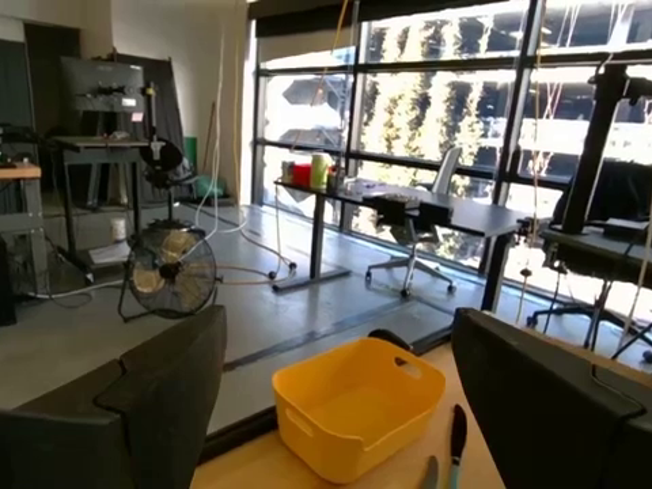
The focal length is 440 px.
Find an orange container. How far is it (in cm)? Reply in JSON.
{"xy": [357, 395], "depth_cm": 63.7}
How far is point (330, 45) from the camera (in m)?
4.276
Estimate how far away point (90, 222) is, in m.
3.374
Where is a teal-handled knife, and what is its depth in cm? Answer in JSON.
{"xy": [461, 425], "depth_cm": 59.3}
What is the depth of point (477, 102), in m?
3.419
